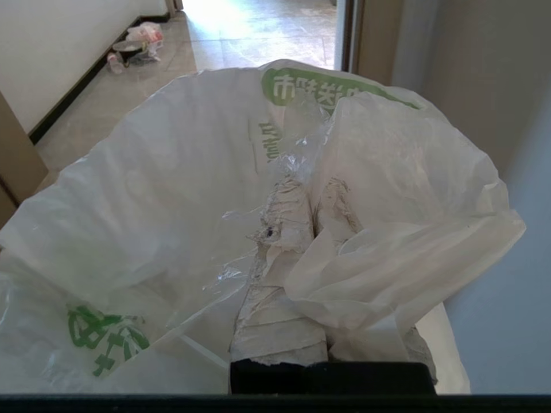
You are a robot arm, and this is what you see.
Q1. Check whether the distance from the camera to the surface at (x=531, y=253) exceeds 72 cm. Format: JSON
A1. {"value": false}

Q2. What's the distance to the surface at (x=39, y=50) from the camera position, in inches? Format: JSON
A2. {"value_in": 59.6}

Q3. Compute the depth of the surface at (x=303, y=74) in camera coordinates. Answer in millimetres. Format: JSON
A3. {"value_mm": 201}

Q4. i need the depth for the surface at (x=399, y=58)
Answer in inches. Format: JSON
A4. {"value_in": 29.6}

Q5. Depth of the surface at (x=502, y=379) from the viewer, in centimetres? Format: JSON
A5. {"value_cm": 49.6}

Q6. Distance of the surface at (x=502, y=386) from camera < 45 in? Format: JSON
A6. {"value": true}

